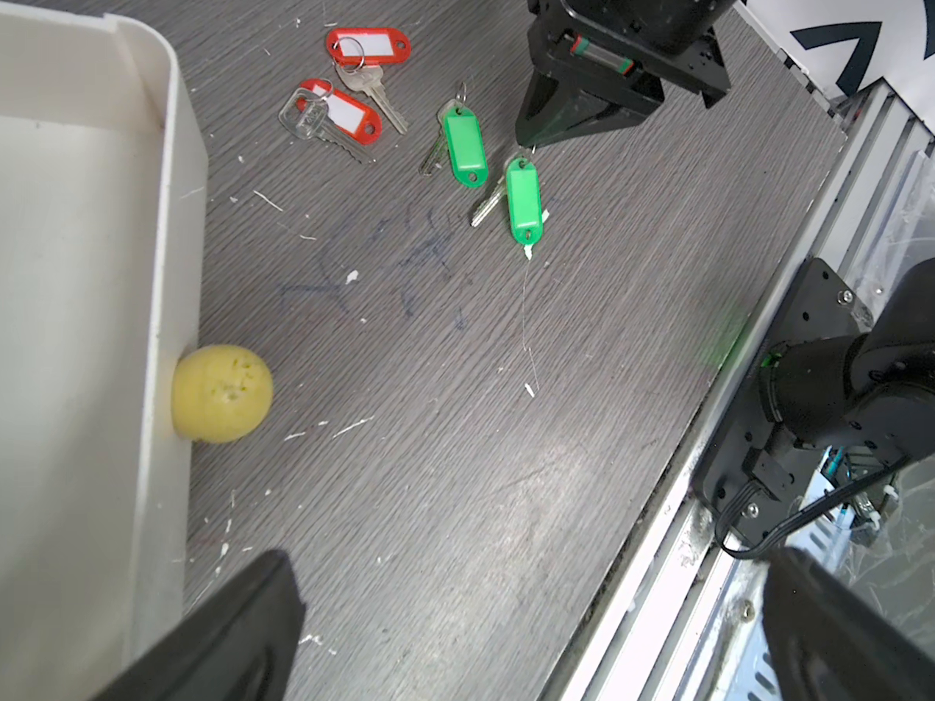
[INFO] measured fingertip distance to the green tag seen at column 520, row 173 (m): 0.24
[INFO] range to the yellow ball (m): 0.15
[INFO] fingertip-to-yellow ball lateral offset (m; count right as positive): -0.09
